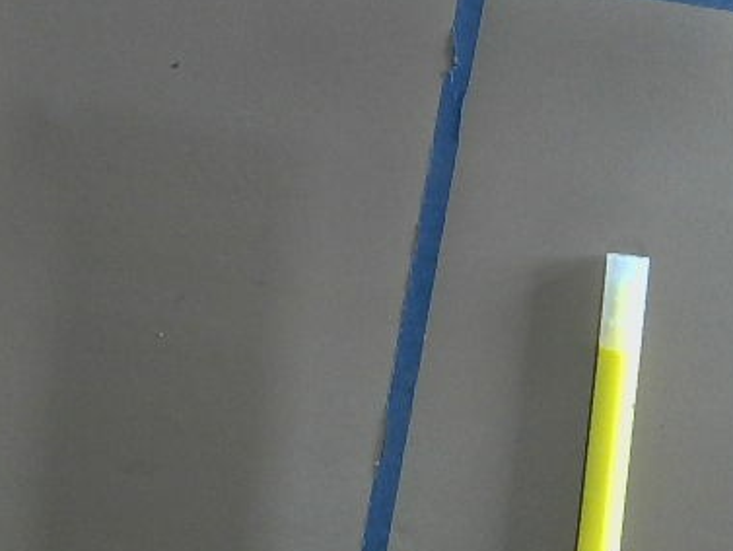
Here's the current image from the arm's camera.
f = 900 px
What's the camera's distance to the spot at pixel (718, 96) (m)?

approximately 0.343 metres

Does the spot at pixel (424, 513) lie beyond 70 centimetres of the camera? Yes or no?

no

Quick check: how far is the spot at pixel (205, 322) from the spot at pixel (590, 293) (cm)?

approximately 15.2 centimetres

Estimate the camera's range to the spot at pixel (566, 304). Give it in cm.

approximately 35.4 centimetres

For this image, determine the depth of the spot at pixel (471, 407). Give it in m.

approximately 0.360 metres

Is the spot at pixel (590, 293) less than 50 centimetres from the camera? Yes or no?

yes

